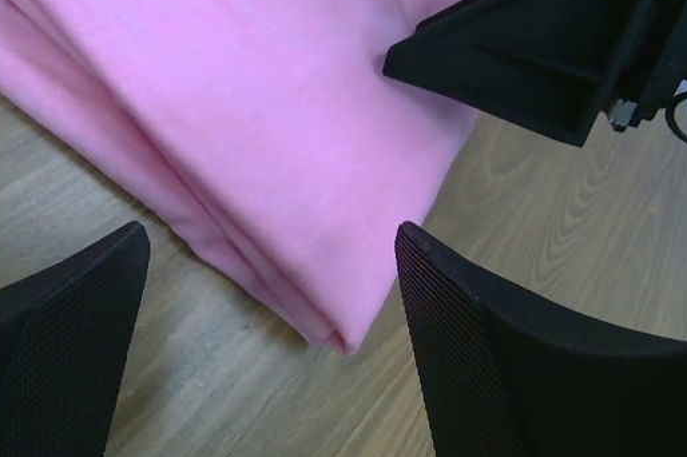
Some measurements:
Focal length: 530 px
Distance of the pink cloth near [190, 7] from the lens? Approximately 18.2 centimeters.
how far is the pink cloth near [190, 7] off the gripper centerline, left or right? Left by 2.9 centimeters.
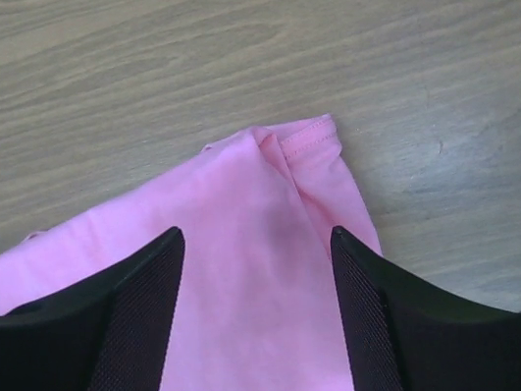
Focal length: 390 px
Distance of the pink cloth near [258, 350] from the lens? Approximately 21.7 centimeters.
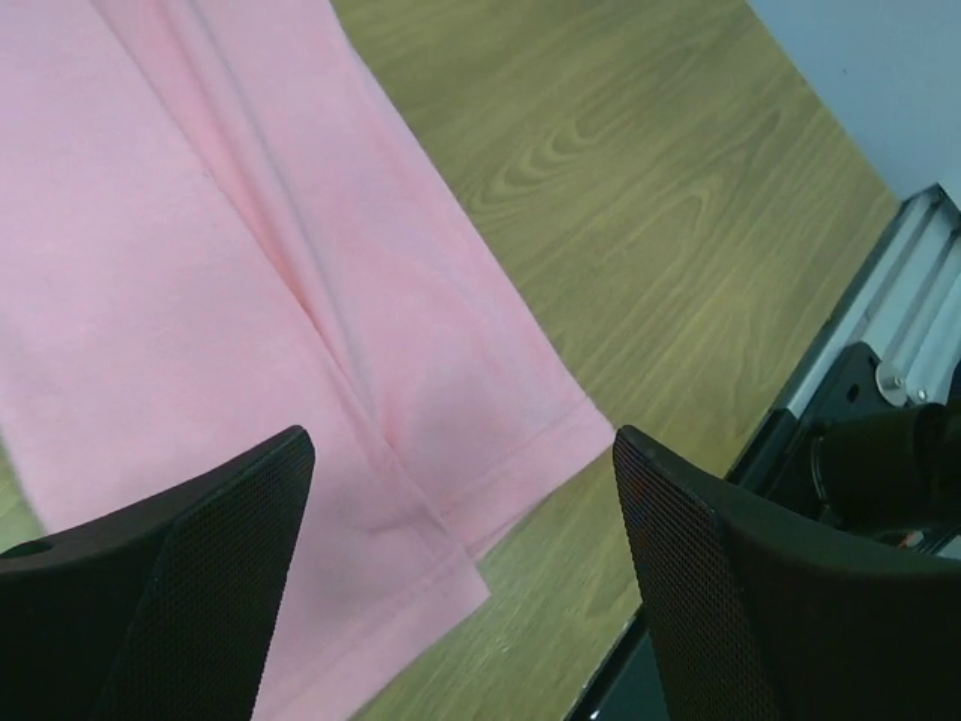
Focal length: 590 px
Distance of the pink cloth near [242, 259] from the lens? Approximately 22.7 centimeters.
